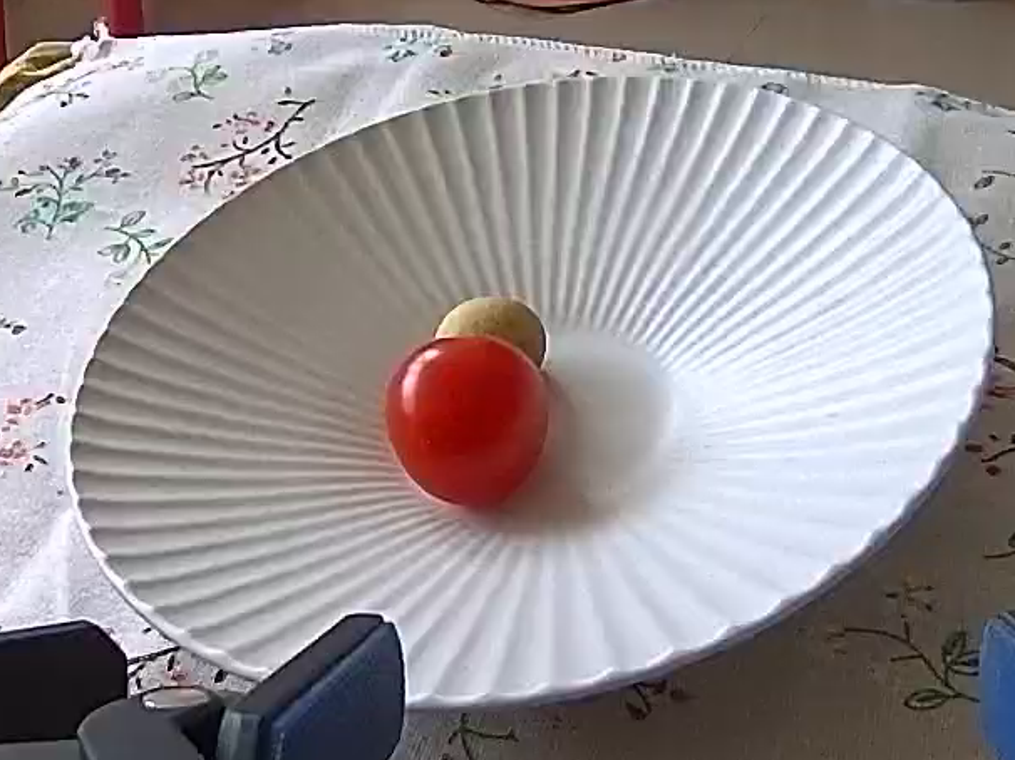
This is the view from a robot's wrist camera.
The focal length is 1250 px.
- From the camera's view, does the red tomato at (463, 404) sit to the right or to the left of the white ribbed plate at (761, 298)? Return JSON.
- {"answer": "left"}
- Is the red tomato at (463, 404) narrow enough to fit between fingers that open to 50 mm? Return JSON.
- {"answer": true}
